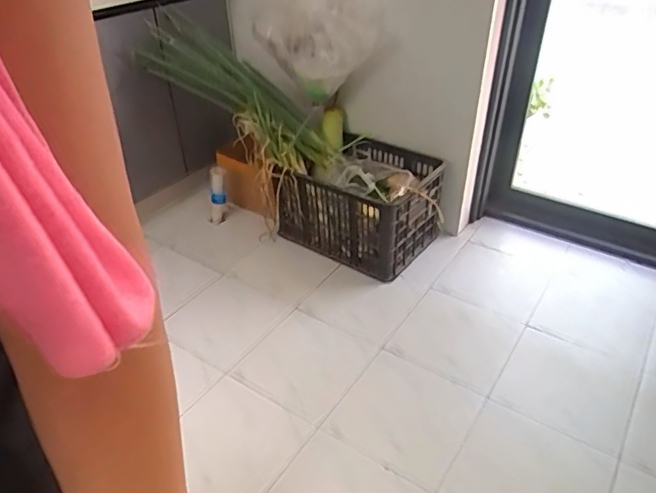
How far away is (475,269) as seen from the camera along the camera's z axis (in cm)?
164.3

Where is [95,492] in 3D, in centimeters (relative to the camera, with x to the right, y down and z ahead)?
(-13.2, 13.9, 29.1)

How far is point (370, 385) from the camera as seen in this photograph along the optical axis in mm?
1283

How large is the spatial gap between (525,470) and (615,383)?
406 mm

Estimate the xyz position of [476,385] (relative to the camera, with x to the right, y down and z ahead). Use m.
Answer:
(0.366, 0.342, 1.275)

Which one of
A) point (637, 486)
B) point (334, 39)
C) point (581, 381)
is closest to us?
point (637, 486)

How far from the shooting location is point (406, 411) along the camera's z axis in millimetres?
1222

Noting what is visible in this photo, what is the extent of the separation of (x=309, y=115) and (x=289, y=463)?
3.643 feet

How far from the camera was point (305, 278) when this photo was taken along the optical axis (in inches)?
65.75

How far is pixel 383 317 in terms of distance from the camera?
4.734 ft

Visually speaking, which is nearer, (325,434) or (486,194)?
(325,434)

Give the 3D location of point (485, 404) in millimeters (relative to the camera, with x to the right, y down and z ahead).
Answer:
(379, 379, 1240)

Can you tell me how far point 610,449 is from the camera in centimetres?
118.8

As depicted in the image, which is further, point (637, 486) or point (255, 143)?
point (255, 143)

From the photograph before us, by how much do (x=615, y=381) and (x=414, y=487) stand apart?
0.646m

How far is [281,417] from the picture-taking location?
1.224 metres

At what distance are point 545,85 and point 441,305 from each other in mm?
1185

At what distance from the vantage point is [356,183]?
61.87 inches

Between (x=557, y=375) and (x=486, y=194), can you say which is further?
(x=486, y=194)

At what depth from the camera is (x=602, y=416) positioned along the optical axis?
4.156 feet

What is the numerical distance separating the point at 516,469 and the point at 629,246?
97.0 cm

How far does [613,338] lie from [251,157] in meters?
1.180

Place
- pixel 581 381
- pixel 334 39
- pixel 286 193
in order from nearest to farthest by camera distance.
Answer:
pixel 581 381
pixel 334 39
pixel 286 193
